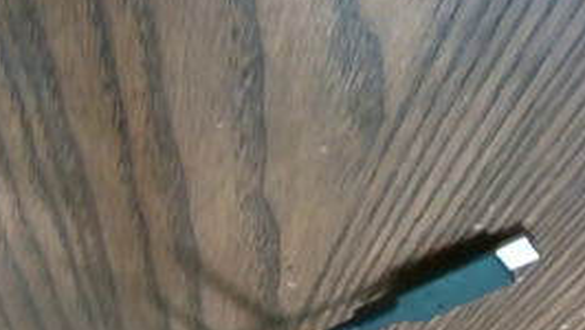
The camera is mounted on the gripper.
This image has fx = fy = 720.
Q: camera to the point at column 460, row 45 distance pls
Use inches. Tell me briefly.
A: 4.6 inches from the camera.
Q: Estimate how far the point at column 460, row 45 lies from the point at column 29, row 225 in the physical scene. Use inches. Tell me briefly.
A: I'd say 3.5 inches.
Q: I'd like the distance from the camera to the point at column 29, row 78. Use inches. Tell me briefly.
A: I'd say 4.5 inches.
Q: how far between the point at column 29, row 78 and the point at column 487, row 174
Use inches. Tell me briefly.
A: Roughly 3.3 inches.
